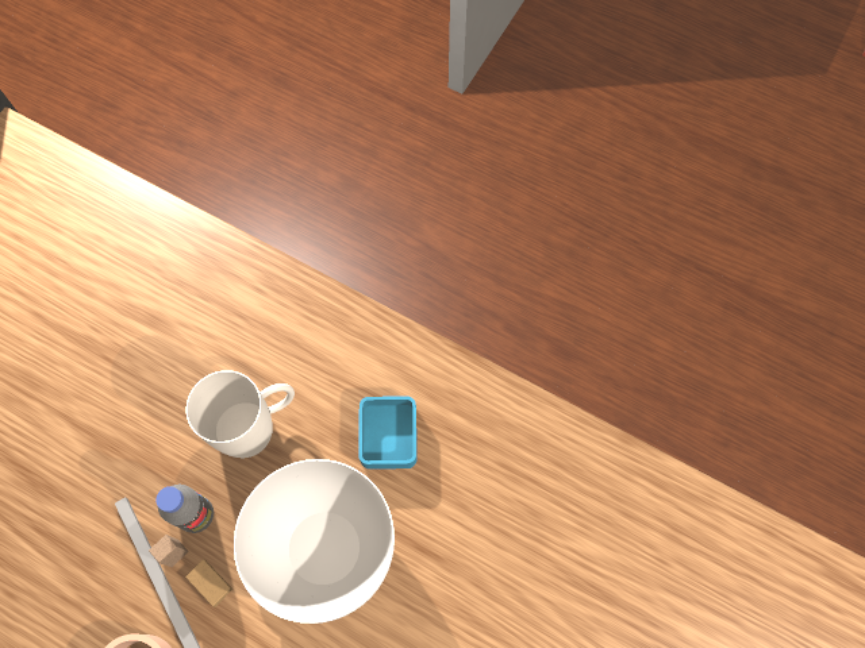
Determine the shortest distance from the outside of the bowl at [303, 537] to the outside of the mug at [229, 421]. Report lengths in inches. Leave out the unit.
2.2

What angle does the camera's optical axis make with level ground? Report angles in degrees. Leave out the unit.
69

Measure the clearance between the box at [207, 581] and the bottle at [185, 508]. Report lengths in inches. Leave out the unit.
1.5

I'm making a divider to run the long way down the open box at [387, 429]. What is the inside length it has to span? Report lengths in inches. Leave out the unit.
3.3

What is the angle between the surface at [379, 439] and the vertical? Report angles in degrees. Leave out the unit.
90

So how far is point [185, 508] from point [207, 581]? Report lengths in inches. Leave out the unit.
4.7

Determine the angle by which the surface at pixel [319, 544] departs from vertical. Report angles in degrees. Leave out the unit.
90

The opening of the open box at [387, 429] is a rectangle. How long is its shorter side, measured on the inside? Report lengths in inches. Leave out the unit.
2.7

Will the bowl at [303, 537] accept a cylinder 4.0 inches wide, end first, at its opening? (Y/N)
Y

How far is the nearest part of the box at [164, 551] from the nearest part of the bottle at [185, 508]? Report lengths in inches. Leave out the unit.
0.6

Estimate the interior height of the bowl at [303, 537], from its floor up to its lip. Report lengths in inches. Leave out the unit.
4.1

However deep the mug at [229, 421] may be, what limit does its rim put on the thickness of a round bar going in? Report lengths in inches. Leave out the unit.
3.6

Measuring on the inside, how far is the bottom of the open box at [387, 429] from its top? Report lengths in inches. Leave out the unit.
1.2

